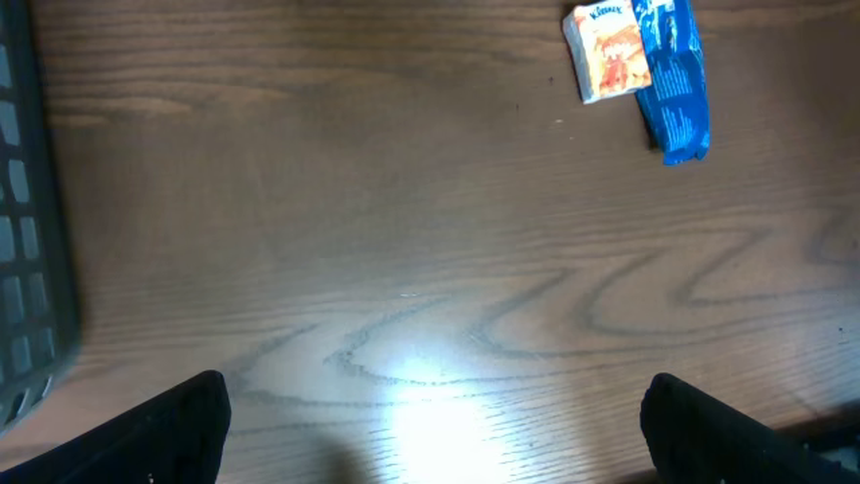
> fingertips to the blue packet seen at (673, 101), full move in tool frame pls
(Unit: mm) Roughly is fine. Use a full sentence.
In the end effector's own frame, reaching the blue packet seen at (673, 101) takes a move of 196 millimeters to the right, 21 millimeters up and 298 millimeters forward.
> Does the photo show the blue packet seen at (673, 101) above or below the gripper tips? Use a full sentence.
The blue packet seen at (673, 101) appears above the gripper tips in the photo.
